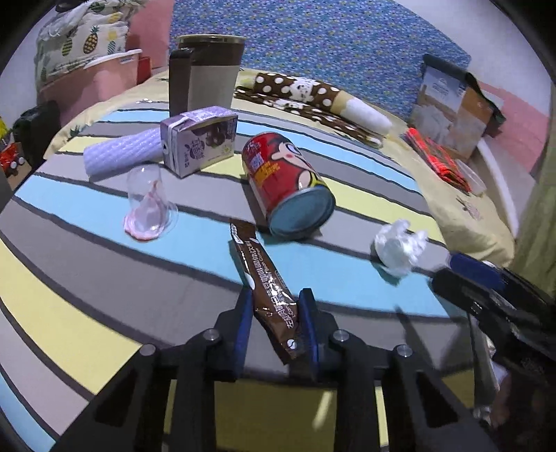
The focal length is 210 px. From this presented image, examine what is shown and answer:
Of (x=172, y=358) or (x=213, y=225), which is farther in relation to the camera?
(x=213, y=225)

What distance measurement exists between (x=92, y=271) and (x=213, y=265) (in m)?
0.091

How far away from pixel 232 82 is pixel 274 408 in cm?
32.0

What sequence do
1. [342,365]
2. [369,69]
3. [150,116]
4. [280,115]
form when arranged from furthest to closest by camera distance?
[369,69]
[280,115]
[150,116]
[342,365]

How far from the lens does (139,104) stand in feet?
0.966

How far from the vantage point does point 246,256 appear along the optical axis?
0.129m

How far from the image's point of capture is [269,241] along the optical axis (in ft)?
0.519

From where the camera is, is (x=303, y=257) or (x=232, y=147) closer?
(x=303, y=257)

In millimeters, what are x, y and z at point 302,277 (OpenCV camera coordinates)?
(19, 26, 145)

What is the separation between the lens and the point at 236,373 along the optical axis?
6.5 cm

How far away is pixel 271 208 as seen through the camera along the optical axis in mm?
136

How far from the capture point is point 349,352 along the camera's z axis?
0.067 m

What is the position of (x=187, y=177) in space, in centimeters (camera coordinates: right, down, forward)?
(-8.2, -5.8, 18.3)

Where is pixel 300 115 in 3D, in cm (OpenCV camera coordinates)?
(7.8, -38.3, 57.7)

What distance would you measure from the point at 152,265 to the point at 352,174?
0.802 feet

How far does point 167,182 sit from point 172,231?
0.061 metres

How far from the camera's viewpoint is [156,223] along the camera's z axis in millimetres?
138

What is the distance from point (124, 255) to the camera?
12.2cm

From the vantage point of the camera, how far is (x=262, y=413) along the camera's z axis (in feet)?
0.279

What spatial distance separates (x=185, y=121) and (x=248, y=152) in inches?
2.51

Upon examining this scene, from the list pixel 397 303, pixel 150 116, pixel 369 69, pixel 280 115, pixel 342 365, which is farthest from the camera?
pixel 369 69

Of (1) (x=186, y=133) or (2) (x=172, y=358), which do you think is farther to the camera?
(1) (x=186, y=133)

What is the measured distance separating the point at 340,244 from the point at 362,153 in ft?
0.707
